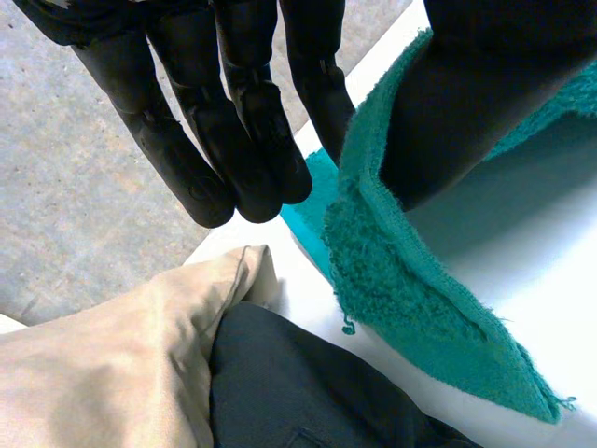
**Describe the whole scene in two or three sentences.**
A black robotic hand with several fingers reaches in from the top, with a teal terry cloth held at its thumb over a white surface. Beige and dark fabric lie along the bottom of the view. A speckled grey-brown floor is visible at the upper left.

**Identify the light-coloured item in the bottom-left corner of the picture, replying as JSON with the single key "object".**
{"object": "beige fabric"}

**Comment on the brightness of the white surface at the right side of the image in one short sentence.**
The white surface is brightly lit, with a soft shadow across part of it.

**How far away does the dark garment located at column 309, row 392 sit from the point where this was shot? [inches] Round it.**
6

